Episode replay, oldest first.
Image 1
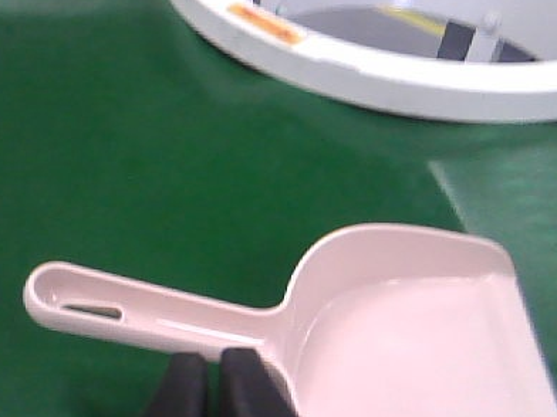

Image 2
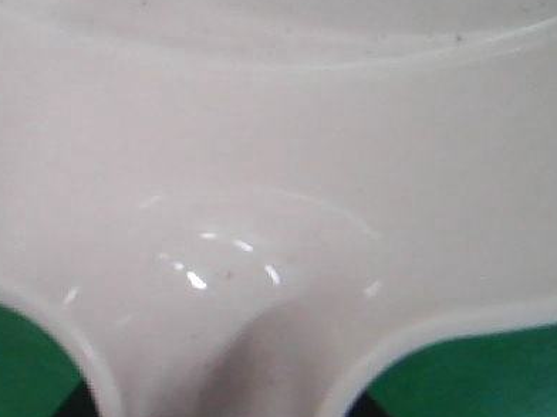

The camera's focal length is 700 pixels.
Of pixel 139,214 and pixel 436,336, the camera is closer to pixel 139,214.
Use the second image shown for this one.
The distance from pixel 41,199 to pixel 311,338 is 5 cm.
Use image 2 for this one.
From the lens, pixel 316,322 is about 10 cm away.
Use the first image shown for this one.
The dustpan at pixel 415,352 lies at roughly 43 cm from the camera.
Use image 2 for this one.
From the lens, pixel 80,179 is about 11 cm away.
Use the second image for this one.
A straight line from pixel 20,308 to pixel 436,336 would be 8 cm long.
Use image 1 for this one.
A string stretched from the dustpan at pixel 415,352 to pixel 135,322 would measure 18 cm.
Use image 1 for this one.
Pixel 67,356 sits 39 cm from the camera.
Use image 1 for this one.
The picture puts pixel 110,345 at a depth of 40 cm.
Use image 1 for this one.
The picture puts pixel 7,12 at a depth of 66 cm.
